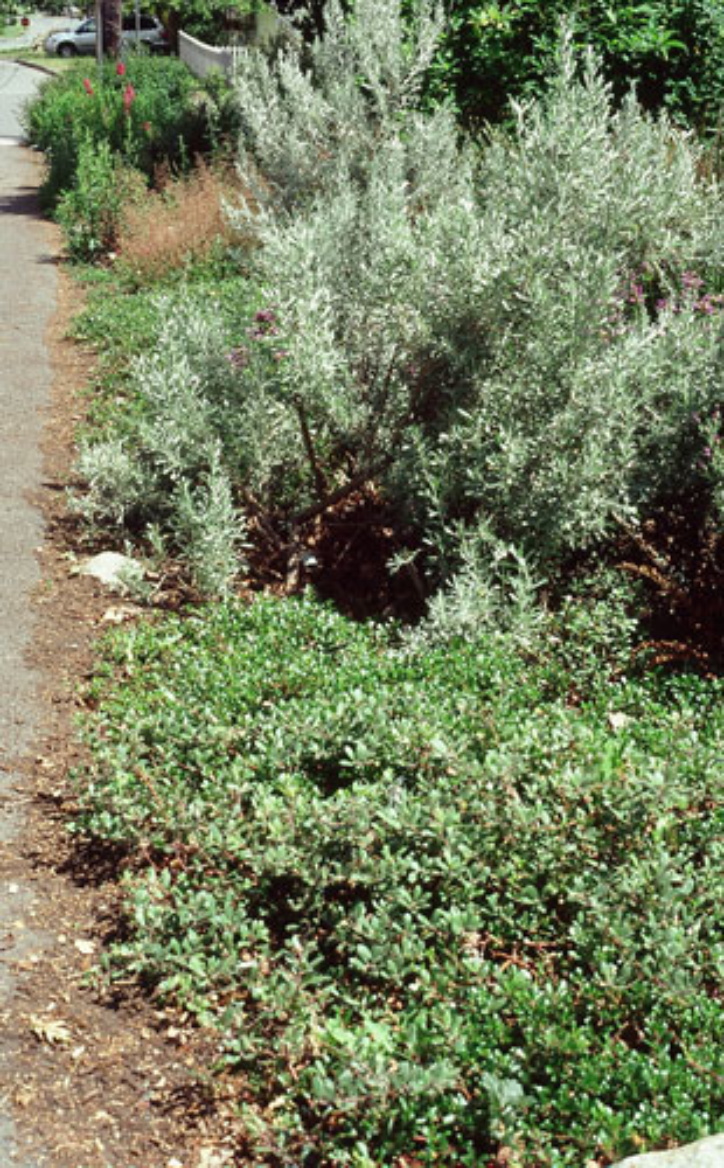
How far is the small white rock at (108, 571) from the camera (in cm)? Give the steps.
Endpoints: (80, 571), (144, 571)
True size ~ 29.5 cm
Size in the image = 144 - 80 = 64 px
Focal length ~ 1270 px
Distance from the camera = focal length * true size / size in the image = 1270 * 29.5 / 64 = 585.4 cm
